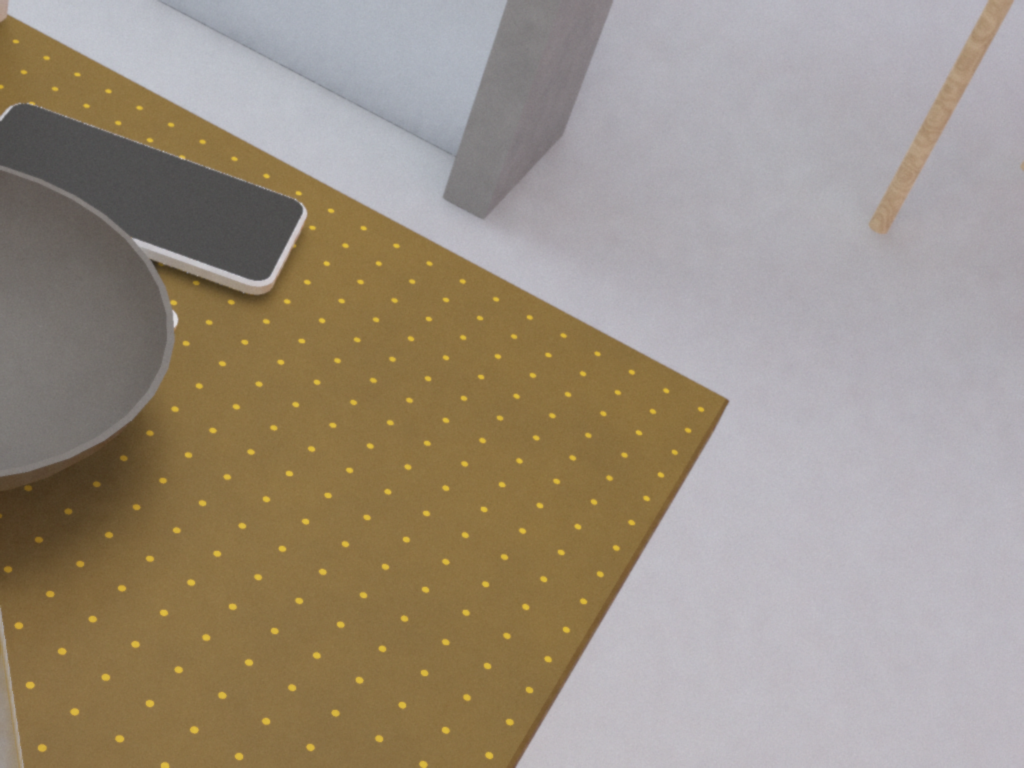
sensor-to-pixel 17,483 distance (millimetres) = 646
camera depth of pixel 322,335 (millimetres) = 819
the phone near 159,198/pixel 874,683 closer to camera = phone near 159,198
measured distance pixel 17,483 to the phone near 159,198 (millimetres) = 232
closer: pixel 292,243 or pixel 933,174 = pixel 292,243
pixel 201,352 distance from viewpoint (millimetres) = 787
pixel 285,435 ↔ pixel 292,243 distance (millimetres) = 123
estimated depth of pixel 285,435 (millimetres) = 764
